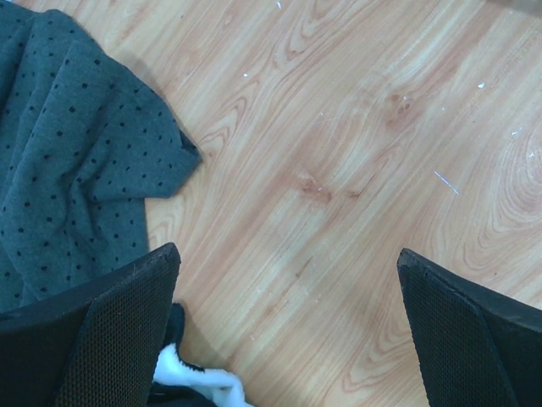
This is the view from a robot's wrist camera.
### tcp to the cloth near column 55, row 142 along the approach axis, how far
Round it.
Around 14 centimeters

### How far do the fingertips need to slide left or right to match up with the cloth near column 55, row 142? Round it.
19 centimeters left

